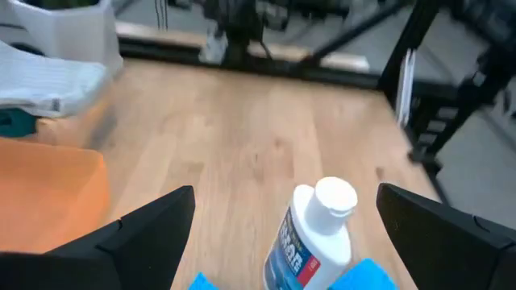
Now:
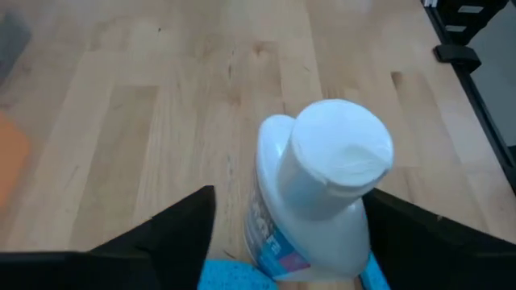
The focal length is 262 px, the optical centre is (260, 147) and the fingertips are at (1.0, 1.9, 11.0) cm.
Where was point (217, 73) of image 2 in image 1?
[247, 158]
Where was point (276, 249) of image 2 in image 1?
[297, 265]
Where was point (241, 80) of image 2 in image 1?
[264, 164]
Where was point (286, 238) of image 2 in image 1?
[308, 248]
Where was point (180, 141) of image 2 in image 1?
[218, 205]
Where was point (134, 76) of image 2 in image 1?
[186, 155]
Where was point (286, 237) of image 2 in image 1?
[308, 247]
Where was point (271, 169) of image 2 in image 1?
[299, 211]
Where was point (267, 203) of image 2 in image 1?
[297, 230]
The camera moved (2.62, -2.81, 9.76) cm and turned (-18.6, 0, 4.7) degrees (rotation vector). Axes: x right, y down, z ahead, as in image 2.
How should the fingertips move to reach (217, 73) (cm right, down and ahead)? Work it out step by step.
Match in image 1: (247, 158)
Lens distortion: small
With the camera's turn undone = (247, 158) rotated by (18.6, 0, -4.7) degrees = (244, 72)
Disparity in x = 244 - 217 = 27 px
Pixels from centre = 244 - 260 = -16 px
Depth = (focal length · move right - pixels from centre · move ahead) / disparity = (262 · 2.62 - (-16) · 9.76) / 27 = (686.44 - (-156.16)) / 27 = 842.6 / 27 = 31.2 cm
Right of the camera = (x - centre x) · depth / focal length = (217 - 260) · 31.2 / 262 = -5.1 cm
Down from the camera = (y - centre y) · depth / focal length = (73 - 147) · 31.2 / 262 = -8.8 cm
From the fingertips = (right, down, depth) - fingertips = (-5.1, -8.8, 31.2) - (1.0, 1.9, 11.0) = (-6.1, -10.7, 20.2) cm
Between the fingers? no
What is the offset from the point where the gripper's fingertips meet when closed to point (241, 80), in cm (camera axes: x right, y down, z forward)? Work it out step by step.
Match in image 1: (264, 164)
Lens distortion: small
With the camera's turn undone = (264, 164) rotated by (18.6, 0, -4.7) degrees = (262, 77)
Disparity in x = 262 - 241 = 21 px
Pixels from centre = 262 - 260 = 2 px
Depth = (focal length · move right - pixels from centre · move ahead) / disparity = (262 · 2.62 - 2 · 9.76) / 21 = (686.44 - 19.52) / 21 = 666.92 / 21 = 31.8 cm
Right of the camera = (x - centre x) · depth / focal length = (241 - 260) · 31.8 / 262 = -2.3 cm
Down from the camera = (y - centre y) · depth / focal length = (80 - 147) · 31.8 / 262 = -8.1 cm
From the fingertips = (right, down, depth) - fingertips = (-2.3, -8.1, 31.8) - (1.0, 1.9, 11.0) = (-3.3, -10.0, 20.8) cm
Between the fingers? no
